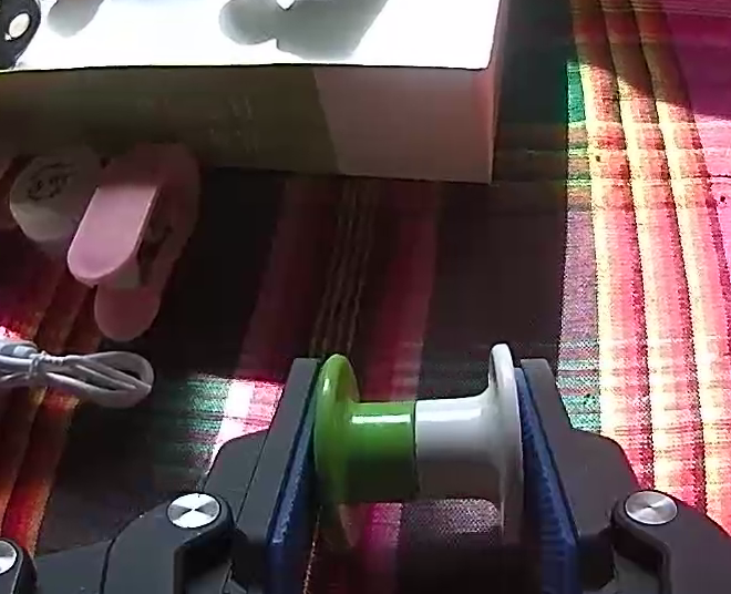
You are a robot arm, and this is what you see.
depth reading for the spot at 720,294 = 0.134 m
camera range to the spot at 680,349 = 0.129 m
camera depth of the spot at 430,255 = 0.153 m
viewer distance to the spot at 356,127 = 0.152 m
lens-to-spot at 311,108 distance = 0.149 m
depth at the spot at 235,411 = 0.140 m
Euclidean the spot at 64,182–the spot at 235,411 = 0.074 m
